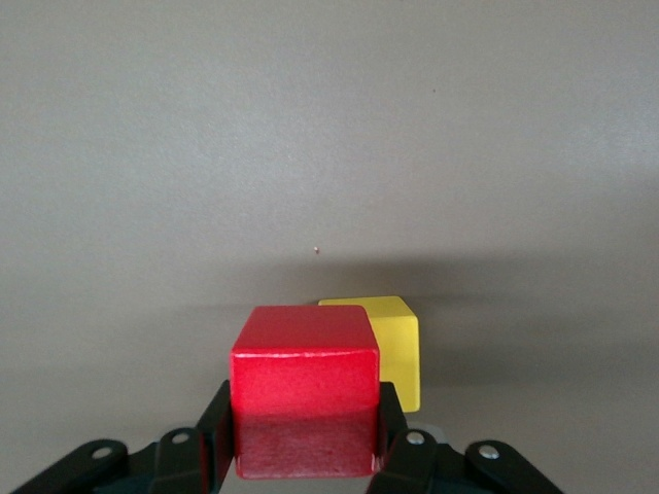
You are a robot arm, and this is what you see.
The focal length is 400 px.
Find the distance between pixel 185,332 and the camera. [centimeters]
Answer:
23.8
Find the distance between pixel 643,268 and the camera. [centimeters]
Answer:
24.0
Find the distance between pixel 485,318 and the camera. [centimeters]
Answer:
24.1
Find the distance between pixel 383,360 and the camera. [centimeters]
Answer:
19.3
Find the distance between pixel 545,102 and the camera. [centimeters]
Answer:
22.9
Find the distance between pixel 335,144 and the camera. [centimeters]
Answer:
22.9
